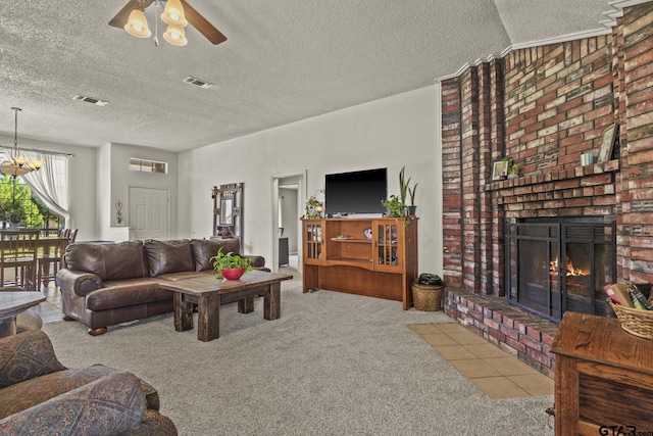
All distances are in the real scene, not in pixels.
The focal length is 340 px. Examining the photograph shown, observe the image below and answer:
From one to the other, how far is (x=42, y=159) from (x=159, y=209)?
92.9 inches

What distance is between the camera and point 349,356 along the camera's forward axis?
2.59 m

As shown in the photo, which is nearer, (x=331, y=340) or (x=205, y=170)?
(x=331, y=340)

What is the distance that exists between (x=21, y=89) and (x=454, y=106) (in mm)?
5446

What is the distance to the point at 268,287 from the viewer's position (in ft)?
11.6

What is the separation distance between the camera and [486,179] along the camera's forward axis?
366 cm

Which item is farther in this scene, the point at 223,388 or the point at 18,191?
the point at 18,191

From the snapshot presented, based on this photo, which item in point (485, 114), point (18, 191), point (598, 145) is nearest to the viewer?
point (598, 145)

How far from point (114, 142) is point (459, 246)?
7120mm

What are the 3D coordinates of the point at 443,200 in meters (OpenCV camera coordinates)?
(1.45, -0.21, 4.17)

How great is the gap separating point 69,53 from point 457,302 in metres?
4.74

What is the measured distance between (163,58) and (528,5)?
11.2 feet

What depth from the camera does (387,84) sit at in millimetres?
4328

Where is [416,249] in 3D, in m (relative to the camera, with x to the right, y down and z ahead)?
(1.16, 0.41, 4.32)

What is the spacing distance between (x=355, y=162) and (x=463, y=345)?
3056mm

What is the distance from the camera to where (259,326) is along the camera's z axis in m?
3.32

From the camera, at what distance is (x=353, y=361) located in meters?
2.50

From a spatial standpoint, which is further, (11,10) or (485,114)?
(485,114)

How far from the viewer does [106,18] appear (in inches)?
113

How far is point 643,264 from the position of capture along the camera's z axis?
195cm

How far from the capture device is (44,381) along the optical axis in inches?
45.6

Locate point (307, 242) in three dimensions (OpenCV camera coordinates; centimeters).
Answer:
(-28, 36, 494)

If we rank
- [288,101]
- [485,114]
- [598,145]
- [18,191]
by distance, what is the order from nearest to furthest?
[598,145]
[485,114]
[288,101]
[18,191]
